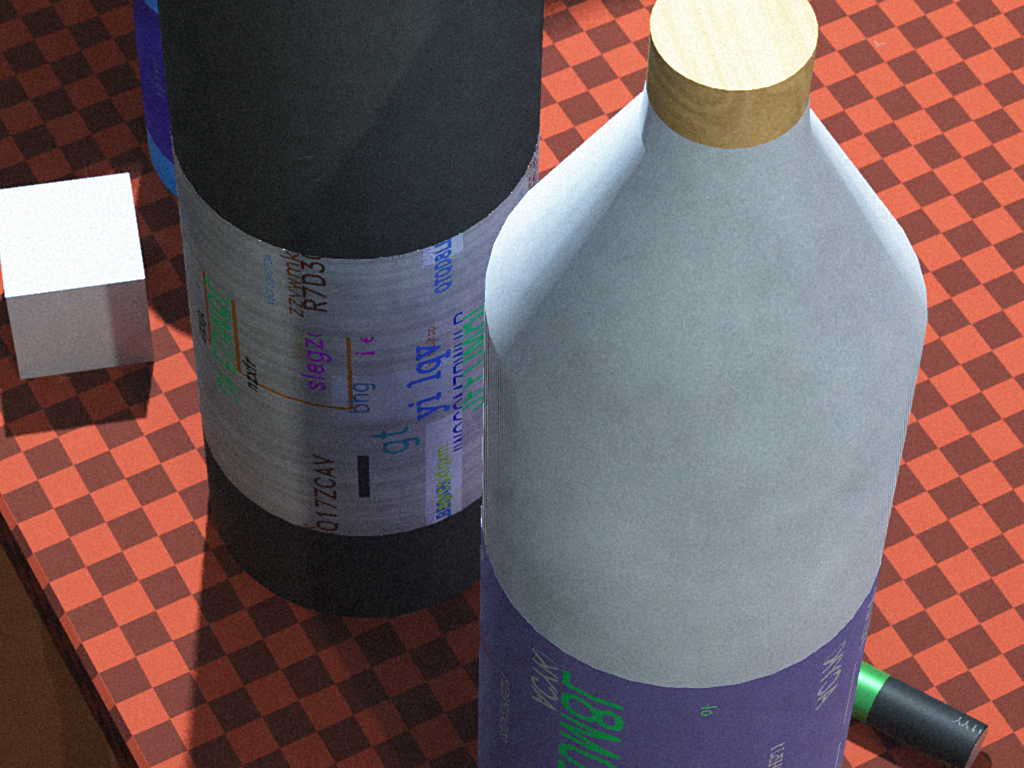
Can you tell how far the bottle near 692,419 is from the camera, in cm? Somewhere near 61.1 centimeters.
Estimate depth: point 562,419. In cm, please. Looks like 62.2 centimeters.
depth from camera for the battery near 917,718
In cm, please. Roughly 83.9 centimeters from the viewpoint.
